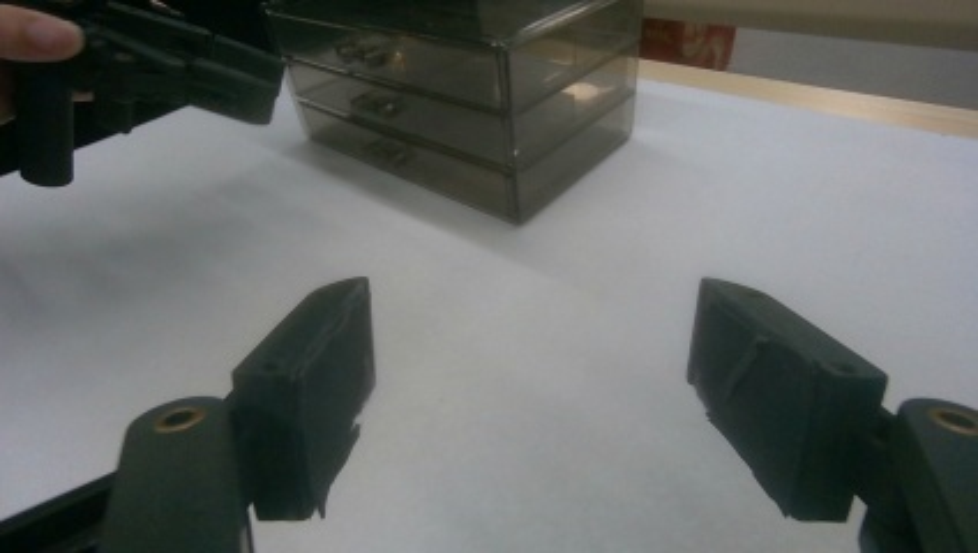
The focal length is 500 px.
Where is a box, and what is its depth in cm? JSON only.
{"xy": [469, 93], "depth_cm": 26.7}
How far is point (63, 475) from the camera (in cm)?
21.0
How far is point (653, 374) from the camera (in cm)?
21.6
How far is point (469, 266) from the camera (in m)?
0.282
